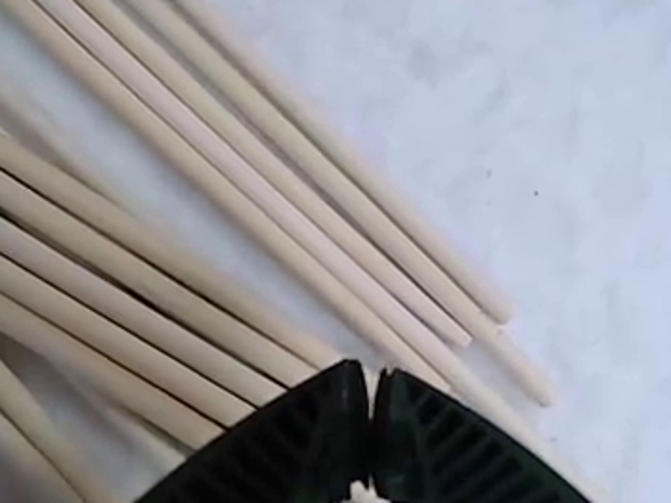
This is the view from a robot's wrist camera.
1. Compute the depth of the spot at pixel (392, 291) in camera coordinates. Report lengths in centimetres. Number only.
18.4
2. Distance of the spot at pixel (471, 285) from the lens, in centimetres? Number only.
18.8
3. Which has more distance from the camera: the spot at pixel (411, 25) or the spot at pixel (163, 305)?
spot at pixel (411, 25)
4. Checking: how far is the spot at pixel (526, 31) from my camera right now, in centimetres? Number only.
21.8
5. Compute the norm of the vector from the spot at pixel (318, 121) to the spot at pixel (56, 282). Report lengths in centimetres. Number only.
6.5
6. Depth of the spot at pixel (318, 121) from the viewer, in centimetres? Number only.
19.4
7. What's the depth to the spot at pixel (56, 282), in centimetres? Number only.
17.0
